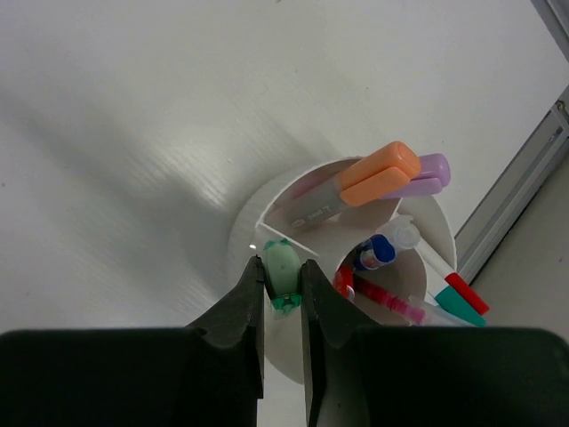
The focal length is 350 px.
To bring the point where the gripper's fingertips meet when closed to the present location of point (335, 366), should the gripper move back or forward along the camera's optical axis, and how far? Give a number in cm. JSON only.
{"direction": "back", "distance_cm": 9.8}

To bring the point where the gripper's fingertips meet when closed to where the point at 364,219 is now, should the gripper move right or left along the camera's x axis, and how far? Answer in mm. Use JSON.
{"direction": "right", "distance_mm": 50}

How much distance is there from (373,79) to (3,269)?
0.323 metres

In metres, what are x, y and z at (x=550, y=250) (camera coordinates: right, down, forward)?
(0.281, 0.035, 0.374)

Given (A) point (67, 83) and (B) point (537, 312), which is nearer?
(A) point (67, 83)

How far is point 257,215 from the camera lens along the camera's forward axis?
20.0 centimetres

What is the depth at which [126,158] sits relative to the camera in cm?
25.5

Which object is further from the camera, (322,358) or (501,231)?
(501,231)

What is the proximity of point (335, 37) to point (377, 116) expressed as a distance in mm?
76

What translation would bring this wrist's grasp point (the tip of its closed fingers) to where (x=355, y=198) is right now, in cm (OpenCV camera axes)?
(3.9, -3.2, 5.1)

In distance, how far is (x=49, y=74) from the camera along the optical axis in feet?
0.775

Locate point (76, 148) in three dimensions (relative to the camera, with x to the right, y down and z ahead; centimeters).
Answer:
(-15.2, -4.9, 24.4)

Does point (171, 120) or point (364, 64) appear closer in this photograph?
point (171, 120)

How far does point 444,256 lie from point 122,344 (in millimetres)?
238

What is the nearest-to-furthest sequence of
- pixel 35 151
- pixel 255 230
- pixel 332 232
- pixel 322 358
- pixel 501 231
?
pixel 322 358 → pixel 255 230 → pixel 332 232 → pixel 35 151 → pixel 501 231

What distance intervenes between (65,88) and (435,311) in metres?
0.278

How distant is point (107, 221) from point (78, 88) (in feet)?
0.310

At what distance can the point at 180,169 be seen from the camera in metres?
0.267

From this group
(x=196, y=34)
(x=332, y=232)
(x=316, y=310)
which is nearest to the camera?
(x=316, y=310)

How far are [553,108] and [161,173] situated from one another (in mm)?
431

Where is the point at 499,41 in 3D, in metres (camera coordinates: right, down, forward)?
(0.211, -0.179, 0.351)

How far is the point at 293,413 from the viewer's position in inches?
12.31

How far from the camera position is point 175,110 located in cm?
26.3

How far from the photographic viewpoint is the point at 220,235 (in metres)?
0.280

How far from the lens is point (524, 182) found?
397mm

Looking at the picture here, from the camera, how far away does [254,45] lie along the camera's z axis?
277 mm

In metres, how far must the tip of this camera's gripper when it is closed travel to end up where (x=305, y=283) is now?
0.032
